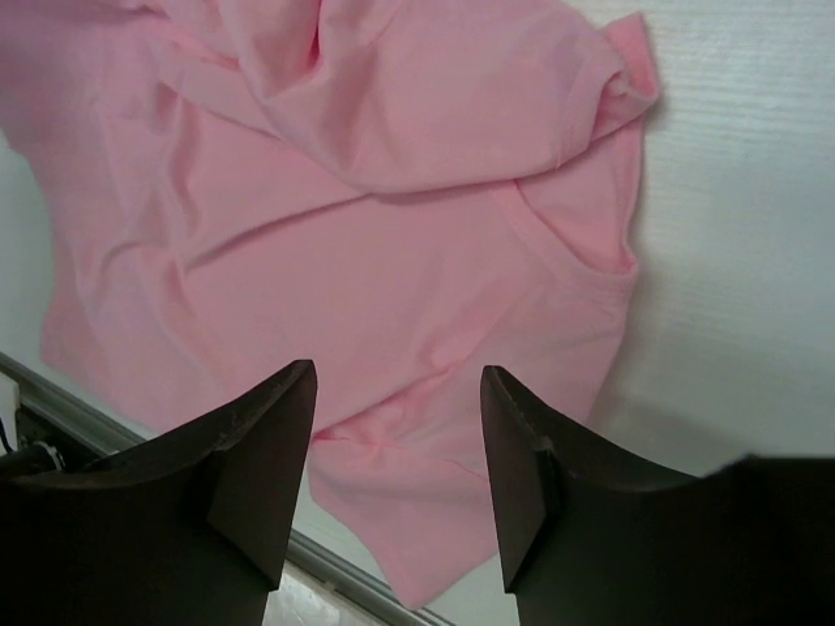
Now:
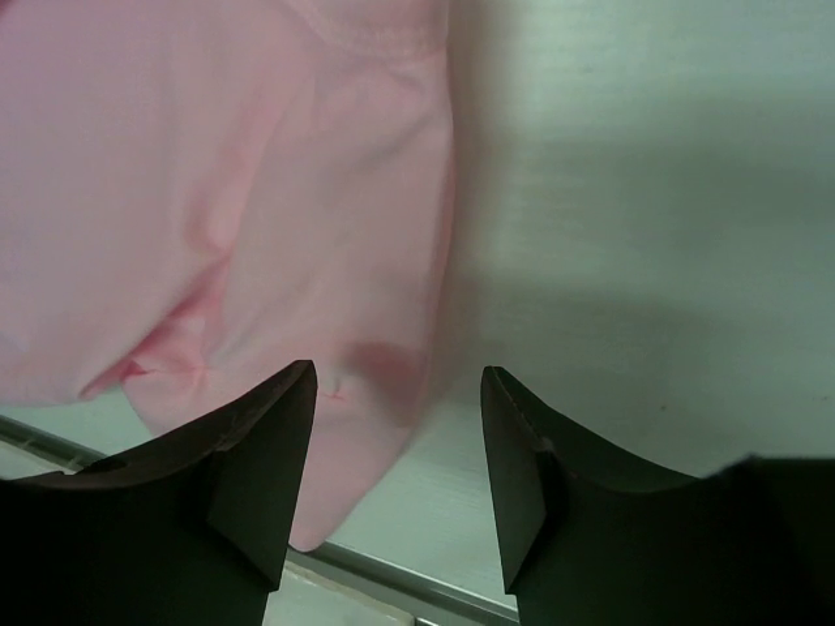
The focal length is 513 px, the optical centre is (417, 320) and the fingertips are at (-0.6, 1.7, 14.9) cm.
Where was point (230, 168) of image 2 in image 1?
[458, 324]
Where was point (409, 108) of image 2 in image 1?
[602, 325]
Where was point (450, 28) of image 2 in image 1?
[632, 293]
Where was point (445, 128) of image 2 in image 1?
[620, 337]
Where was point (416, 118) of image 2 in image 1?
[606, 330]
